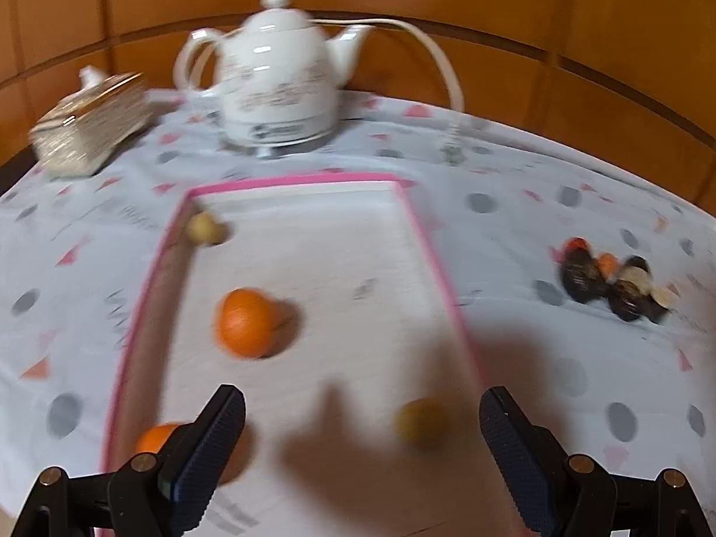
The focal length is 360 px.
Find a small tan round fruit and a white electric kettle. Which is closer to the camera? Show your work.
Small tan round fruit: at (423, 424), depth: about 15.9 cm
White electric kettle: at (281, 75), depth: about 31.8 cm
Comparison: 15.9 < 31.8
Closer to the camera: small tan round fruit
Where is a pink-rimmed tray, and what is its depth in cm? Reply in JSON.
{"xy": [330, 514], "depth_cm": 14.3}
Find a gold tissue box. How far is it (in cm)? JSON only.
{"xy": [74, 138], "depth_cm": 31.2}
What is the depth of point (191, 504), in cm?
6.7
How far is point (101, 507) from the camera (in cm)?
5.4
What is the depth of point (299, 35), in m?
0.313
